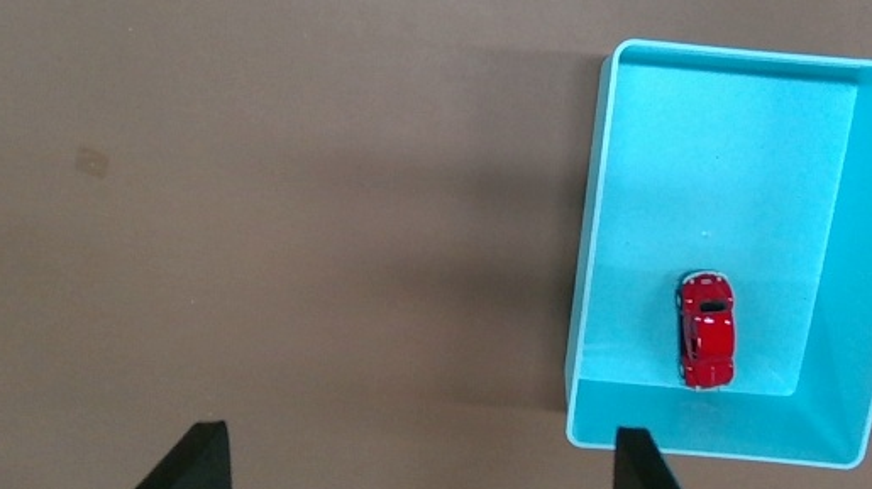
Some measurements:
Seen from the wrist camera, the blue box near (591, 239) is offset from the fingertips by 10.3 centimetres right.
To be level with the blue box near (591, 239), the gripper must still advance 32.3 centimetres.
